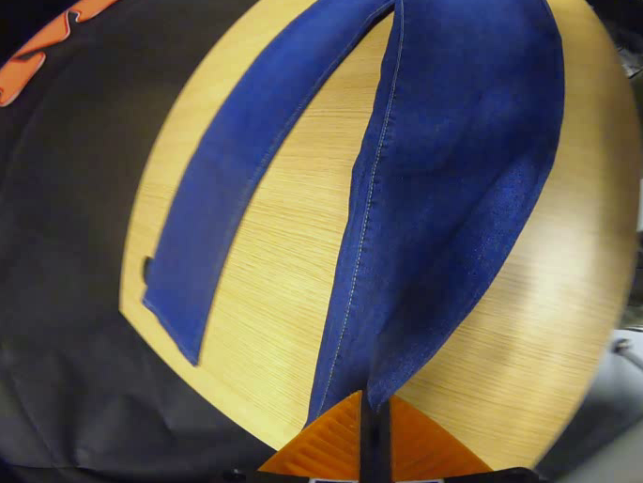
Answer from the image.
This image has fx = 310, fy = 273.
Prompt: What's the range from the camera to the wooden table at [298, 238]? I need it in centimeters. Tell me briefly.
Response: 30.5 cm, roughly.

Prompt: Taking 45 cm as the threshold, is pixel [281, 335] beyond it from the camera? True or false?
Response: false

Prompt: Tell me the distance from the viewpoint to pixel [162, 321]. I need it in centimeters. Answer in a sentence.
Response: It's 45.9 cm away.

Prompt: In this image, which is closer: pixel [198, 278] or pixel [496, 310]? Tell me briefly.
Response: Pixel [496, 310], I think.

